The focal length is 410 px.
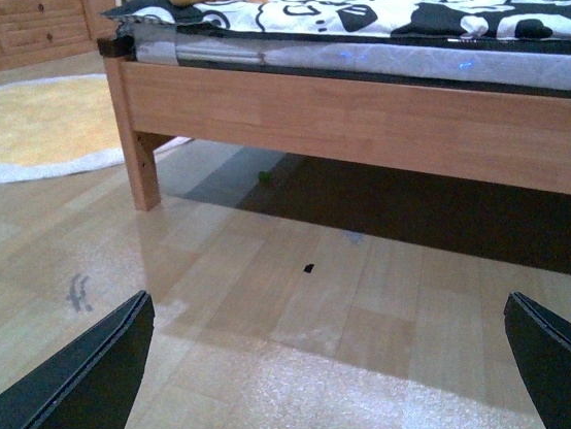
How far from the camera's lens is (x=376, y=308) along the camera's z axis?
824 millimetres

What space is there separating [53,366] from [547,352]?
98 mm

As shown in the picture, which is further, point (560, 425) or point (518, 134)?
point (518, 134)

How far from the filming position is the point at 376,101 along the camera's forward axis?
806 mm

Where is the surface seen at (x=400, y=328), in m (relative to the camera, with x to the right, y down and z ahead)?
(0.221, 0.219, 0.781)

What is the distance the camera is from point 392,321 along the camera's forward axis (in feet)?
2.613

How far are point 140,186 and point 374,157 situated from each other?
0.630 metres

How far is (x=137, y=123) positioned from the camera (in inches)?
40.07

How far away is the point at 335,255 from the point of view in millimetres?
969

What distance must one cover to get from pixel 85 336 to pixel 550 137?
840mm

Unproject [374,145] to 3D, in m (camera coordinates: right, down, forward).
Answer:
(0.184, -0.141, 0.843)

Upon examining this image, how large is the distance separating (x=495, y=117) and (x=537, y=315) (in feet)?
2.487

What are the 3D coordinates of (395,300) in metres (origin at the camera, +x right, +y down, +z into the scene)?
(0.227, 0.178, 0.842)

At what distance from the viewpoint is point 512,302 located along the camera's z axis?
0.313 feet

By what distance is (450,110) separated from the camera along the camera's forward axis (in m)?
0.764

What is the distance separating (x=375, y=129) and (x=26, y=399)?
0.824 metres

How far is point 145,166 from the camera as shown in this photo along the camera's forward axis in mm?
1106

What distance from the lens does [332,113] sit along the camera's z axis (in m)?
0.849

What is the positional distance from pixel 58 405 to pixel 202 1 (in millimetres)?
1041

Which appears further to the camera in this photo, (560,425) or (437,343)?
(437,343)

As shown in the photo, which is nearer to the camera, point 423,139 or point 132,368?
point 132,368
